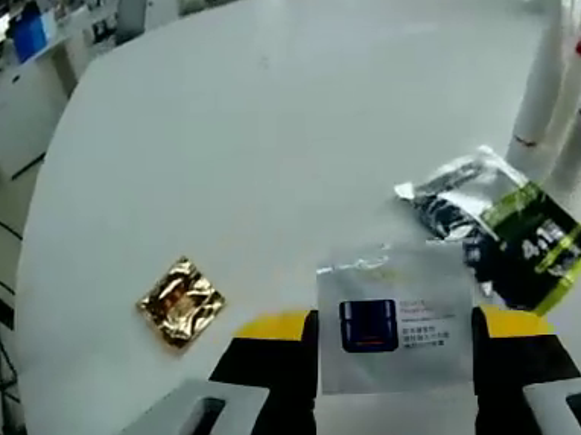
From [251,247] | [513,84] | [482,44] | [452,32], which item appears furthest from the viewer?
[452,32]

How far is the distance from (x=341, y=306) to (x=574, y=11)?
0.867 feet

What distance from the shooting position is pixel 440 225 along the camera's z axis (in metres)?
0.233

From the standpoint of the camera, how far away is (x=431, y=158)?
0.282 m

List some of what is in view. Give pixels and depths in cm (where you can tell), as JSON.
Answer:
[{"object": "gold sachet", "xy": [180, 303], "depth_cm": 24.2}, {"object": "white table", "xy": [247, 119], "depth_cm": 38.0}, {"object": "blue label", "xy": [370, 327]}, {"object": "bottles", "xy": [546, 81], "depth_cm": 17.5}]

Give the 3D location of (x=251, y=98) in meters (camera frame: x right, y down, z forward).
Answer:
(-0.058, -0.156, 0.411)

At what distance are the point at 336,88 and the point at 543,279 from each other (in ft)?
1.074

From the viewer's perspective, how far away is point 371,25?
0.536 metres

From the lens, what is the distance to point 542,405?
0.043 meters

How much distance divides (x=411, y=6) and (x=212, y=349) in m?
0.785

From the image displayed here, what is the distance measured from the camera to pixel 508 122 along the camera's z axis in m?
0.295

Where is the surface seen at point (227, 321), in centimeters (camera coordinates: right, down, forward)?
(-5.0, 7.6, 22.6)

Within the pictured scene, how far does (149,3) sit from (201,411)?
226.8cm

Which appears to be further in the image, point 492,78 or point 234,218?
point 492,78

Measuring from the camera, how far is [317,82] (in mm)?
410

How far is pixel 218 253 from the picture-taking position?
0.266 m

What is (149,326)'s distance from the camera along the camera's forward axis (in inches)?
9.22

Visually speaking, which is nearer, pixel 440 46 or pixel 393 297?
pixel 393 297
